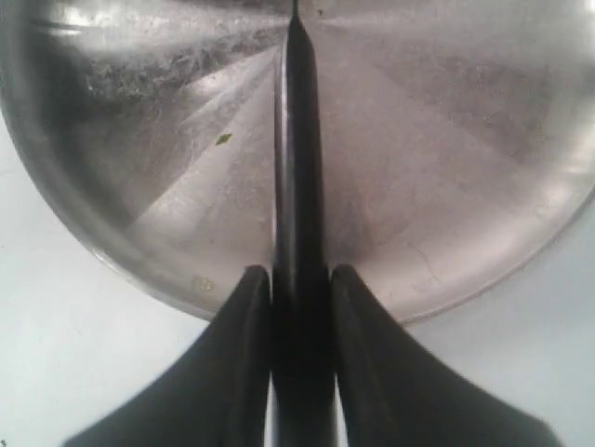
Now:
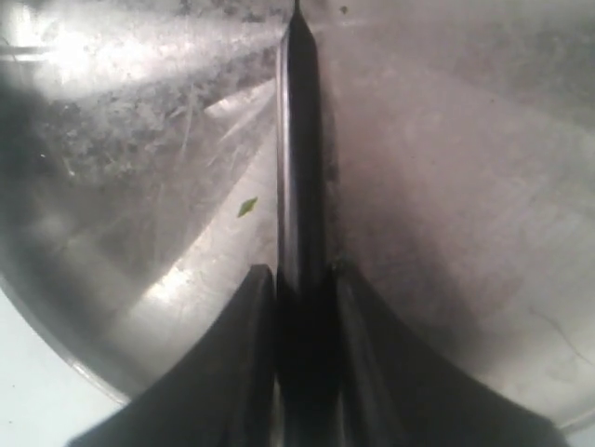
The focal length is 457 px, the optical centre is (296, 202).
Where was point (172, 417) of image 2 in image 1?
on the gripper
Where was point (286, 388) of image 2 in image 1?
on the gripper
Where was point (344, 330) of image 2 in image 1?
on the gripper
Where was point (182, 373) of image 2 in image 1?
on the gripper
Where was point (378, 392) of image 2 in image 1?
on the gripper
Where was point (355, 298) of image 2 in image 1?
on the gripper
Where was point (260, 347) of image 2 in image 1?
on the gripper
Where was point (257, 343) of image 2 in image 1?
on the gripper
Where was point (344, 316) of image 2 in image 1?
on the gripper
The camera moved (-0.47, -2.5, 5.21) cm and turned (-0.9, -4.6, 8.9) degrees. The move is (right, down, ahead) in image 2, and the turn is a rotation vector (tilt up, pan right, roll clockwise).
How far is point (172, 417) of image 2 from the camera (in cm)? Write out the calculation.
Same point in image 1: it moves with the camera, so can't triangulate
Depth by eye ≈ 6.4 cm
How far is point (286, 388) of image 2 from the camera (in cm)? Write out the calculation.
Same point in image 1: it moves with the camera, so can't triangulate
Depth by eye ≈ 10.8 cm
